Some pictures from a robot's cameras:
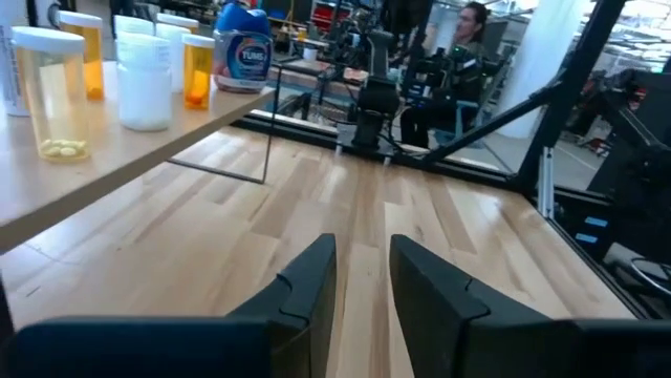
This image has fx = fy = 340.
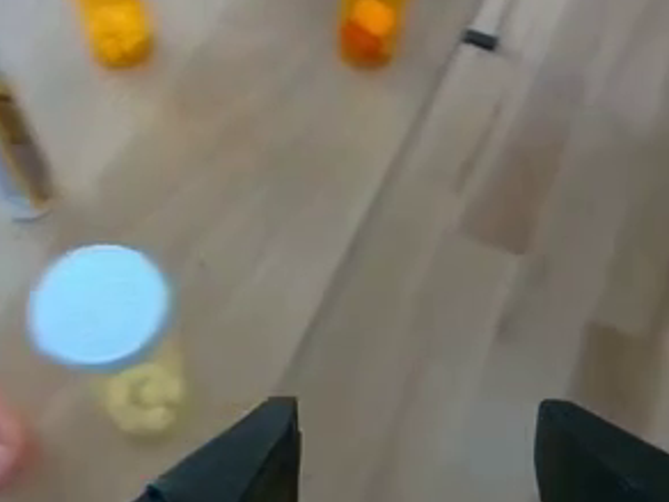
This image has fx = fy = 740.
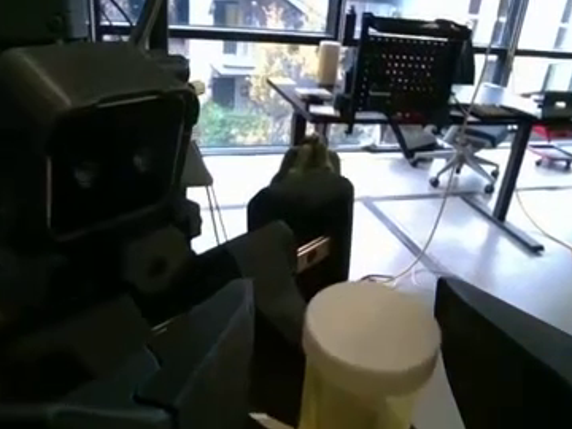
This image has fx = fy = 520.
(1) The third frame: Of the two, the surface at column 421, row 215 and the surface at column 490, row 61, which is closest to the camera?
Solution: surface at column 421, row 215
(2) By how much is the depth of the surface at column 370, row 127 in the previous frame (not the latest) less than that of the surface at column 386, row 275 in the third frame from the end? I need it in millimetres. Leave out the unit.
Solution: 138
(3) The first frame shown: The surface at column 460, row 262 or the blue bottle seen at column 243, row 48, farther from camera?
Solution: surface at column 460, row 262
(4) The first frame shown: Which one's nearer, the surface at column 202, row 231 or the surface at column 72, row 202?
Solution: surface at column 72, row 202
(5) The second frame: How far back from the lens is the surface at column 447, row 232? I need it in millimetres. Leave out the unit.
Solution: 407
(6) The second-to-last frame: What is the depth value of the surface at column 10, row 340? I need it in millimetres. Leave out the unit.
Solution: 208
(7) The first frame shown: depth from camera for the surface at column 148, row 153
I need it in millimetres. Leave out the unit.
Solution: 206
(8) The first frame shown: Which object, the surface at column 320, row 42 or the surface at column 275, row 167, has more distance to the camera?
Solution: surface at column 320, row 42
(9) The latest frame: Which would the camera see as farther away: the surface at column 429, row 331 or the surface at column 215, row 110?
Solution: surface at column 215, row 110
